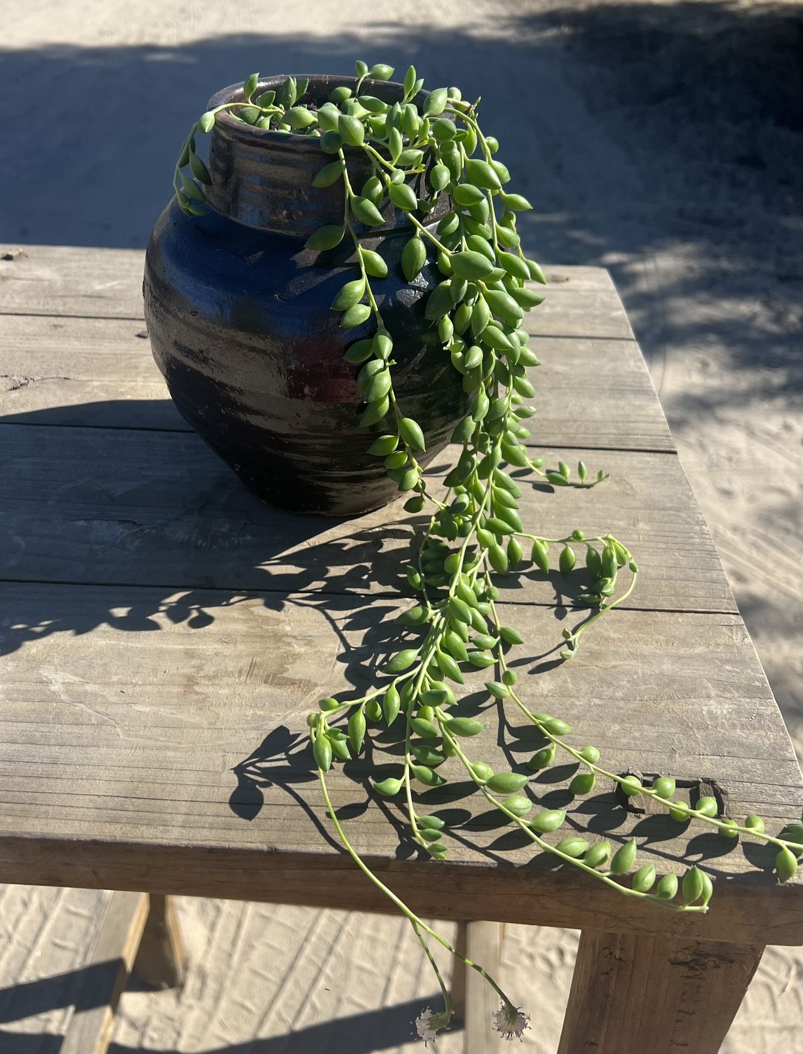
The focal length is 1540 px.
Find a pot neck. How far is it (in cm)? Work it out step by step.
Location: (288, 168)
Opposite edges: (210, 161), (446, 201)
Span in pixels = sqrt((446 - 210)^2 + (201 - 161)^2) = 239 px
Real span ≈ 12.1 cm
Depth = focal length * real span / span in pixels = 1540 * 12.1 / 239 = 78.0 cm
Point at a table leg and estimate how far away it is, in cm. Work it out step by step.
Location: (161, 946)
Opposite edges: (161, 988), (162, 894)
Span in pixels = sqrt((162 - 161)^2 + (988 - 894)^2) = 94 px
Real span ≈ 7.3 cm
Depth = focal length * real span / span in pixels = 1540 * 7.3 / 94 = 119.6 cm
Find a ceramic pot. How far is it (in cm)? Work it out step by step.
Location: (286, 319)
Opposite edges: (229, 88), (336, 512)
Span in pixels = sqrt((336 - 229)^2 + (512 - 88)^2) = 437 px
Real span ≈ 22.5 cm
Depth = focal length * real span / span in pixels = 1540 * 22.5 / 437 = 79.3 cm
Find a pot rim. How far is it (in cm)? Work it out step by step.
Location: (285, 136)
Opposite edges: (215, 119), (428, 92)
Span in pixels = sqrt((428 - 215)^2 + (119 - 92)^2) = 215 px
Real span ≈ 10.7 cm
Depth = focal length * real span / span in pixels = 1540 * 10.7 / 215 = 76.6 cm
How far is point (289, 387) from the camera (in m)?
0.790
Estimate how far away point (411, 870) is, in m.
0.711
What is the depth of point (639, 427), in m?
1.004
